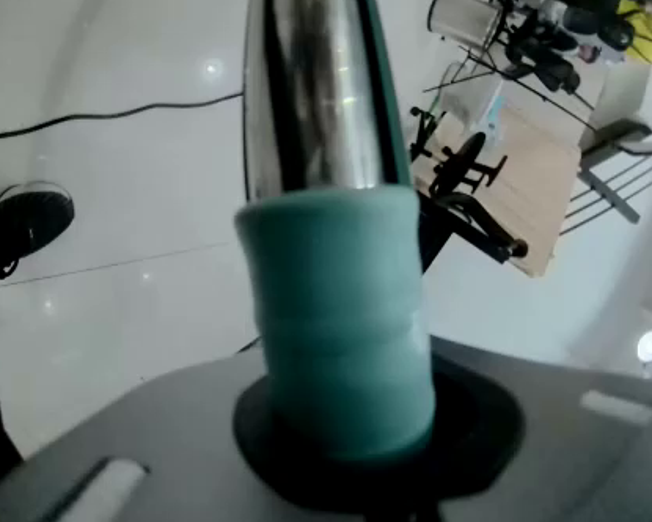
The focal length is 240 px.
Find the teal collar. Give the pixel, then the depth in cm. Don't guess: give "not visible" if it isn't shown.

(330, 324), 5.4 centimetres

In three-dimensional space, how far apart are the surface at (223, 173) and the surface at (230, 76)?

24.3 centimetres

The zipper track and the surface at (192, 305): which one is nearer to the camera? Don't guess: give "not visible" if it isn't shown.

not visible

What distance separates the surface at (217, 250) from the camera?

75.1 centimetres

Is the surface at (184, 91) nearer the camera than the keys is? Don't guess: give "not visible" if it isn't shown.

not visible

